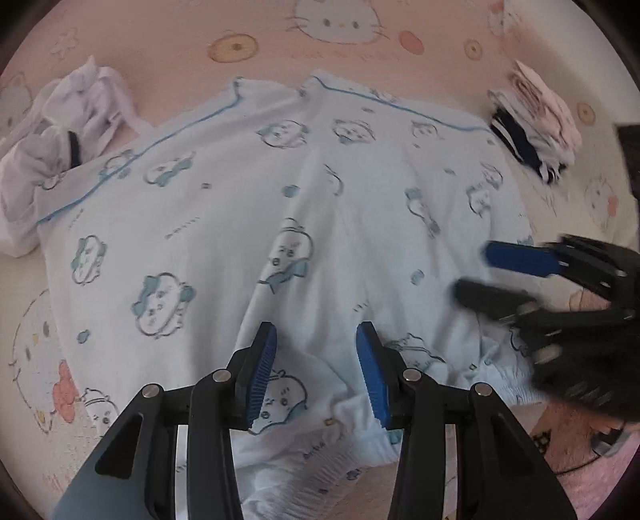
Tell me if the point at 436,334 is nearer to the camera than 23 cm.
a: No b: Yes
b: Yes
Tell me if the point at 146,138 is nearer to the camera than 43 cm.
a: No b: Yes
b: Yes
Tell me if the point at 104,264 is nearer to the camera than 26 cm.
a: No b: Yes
b: Yes
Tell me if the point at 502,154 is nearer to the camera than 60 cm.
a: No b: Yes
b: Yes
